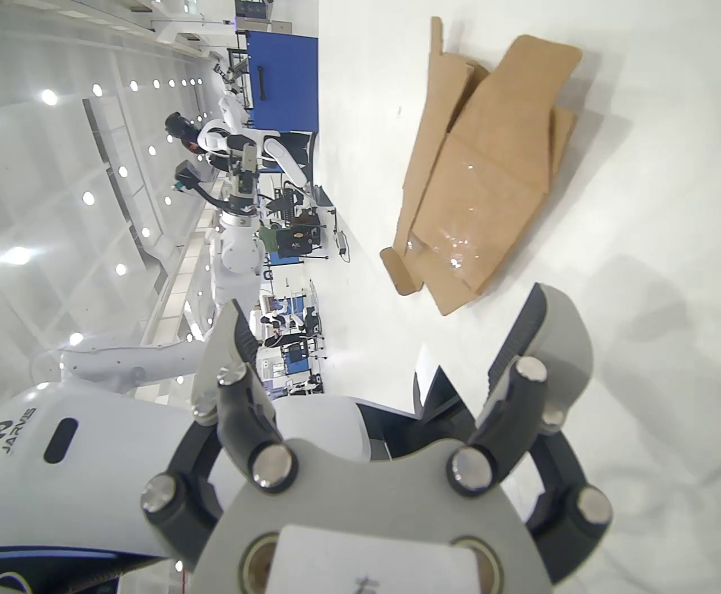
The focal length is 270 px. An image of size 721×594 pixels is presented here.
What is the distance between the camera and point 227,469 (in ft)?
1.283

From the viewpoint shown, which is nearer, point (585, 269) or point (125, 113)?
point (585, 269)

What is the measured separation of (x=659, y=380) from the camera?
0.109 m

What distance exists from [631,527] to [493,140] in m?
0.211

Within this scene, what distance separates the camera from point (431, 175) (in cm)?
19.6

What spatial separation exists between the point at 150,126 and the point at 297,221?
14.422ft

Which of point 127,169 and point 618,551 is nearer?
point 618,551

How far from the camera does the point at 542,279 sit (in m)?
0.157

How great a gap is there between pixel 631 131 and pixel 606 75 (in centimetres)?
3.0

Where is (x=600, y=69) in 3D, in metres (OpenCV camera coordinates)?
(0.106, -0.099, 0.115)

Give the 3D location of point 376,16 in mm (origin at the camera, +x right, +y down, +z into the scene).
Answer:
(7, -328, 313)

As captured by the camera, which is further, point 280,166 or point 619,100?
point 280,166

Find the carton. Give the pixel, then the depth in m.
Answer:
[484,167], 0.156 m

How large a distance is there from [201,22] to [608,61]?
7539 mm

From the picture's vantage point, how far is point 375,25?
31.9 cm

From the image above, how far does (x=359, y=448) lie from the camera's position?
48.2cm

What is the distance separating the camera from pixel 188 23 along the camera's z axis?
15.244ft

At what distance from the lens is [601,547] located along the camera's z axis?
0.434 feet
